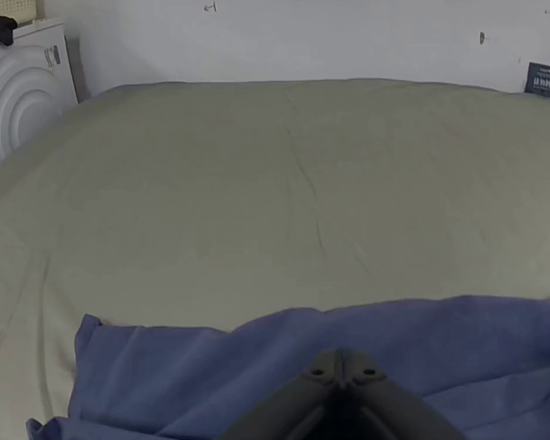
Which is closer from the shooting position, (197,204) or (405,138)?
(197,204)

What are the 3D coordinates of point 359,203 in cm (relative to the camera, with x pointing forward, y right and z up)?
(42.4, 11.0, 2.2)

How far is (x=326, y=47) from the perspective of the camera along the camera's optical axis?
1.046 metres

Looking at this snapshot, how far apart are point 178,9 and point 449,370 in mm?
1316

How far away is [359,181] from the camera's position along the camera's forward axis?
1.537 feet

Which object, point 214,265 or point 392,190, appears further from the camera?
point 392,190

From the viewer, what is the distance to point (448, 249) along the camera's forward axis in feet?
1.114

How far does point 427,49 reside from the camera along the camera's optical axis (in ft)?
3.195

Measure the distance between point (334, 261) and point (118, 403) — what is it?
24.6 cm

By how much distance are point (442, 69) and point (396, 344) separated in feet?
3.673

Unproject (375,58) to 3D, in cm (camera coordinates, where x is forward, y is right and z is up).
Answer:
(103.1, 33.0, 56.6)

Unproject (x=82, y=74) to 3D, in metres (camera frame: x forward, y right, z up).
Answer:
(1.255, -0.881, 0.617)

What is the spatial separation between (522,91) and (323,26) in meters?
0.801

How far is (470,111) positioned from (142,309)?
32.34 inches

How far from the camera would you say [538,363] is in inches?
7.38

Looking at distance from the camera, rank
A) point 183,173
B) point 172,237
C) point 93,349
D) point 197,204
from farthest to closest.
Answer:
point 183,173
point 197,204
point 172,237
point 93,349

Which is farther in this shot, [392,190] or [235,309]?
[392,190]

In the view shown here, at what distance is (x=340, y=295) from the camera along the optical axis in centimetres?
30.9

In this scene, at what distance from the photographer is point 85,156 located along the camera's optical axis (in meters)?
0.647

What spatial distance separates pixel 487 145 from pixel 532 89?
78.8cm

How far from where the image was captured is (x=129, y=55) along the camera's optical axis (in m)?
1.183

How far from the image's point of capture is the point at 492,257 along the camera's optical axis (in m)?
0.319

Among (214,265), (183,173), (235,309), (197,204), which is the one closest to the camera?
(235,309)
